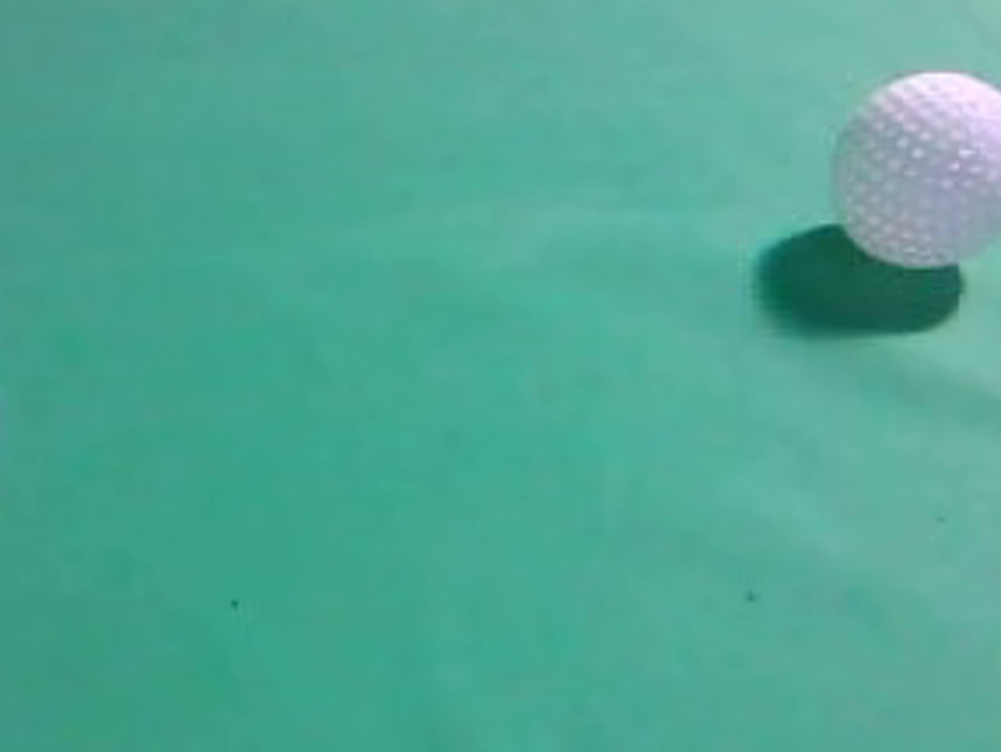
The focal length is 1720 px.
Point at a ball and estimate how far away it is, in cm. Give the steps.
Position in the image: (936, 159)
Edges: (934, 75), (934, 264)
Apparent span = 264 - 75 = 189 px
Actual span ≈ 3.8 cm
Depth = focal length * actual span / apparent span = 1720 * 3.8 / 189 = 34.6 cm
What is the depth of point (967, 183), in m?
0.348
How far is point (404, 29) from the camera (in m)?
0.450
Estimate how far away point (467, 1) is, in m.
0.462
